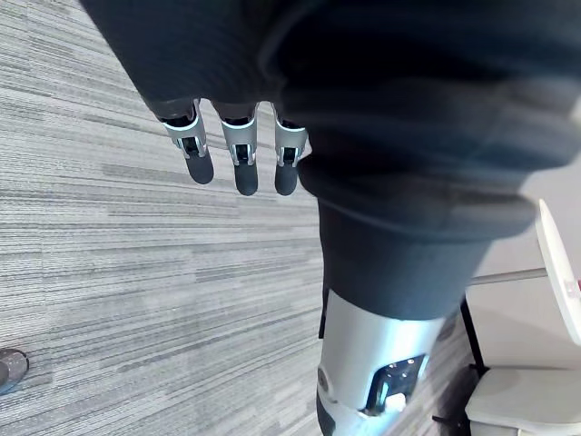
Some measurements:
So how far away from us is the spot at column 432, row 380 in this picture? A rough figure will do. around 122 centimeters
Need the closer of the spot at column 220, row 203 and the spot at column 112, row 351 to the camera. the spot at column 112, row 351
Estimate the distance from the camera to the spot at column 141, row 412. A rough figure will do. around 50 centimeters
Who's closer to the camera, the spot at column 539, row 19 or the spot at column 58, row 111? the spot at column 539, row 19
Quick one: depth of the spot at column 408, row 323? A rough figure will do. around 7 centimeters
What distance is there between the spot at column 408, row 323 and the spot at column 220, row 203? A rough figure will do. around 67 centimeters
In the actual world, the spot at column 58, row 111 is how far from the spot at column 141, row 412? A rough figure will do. around 57 centimeters
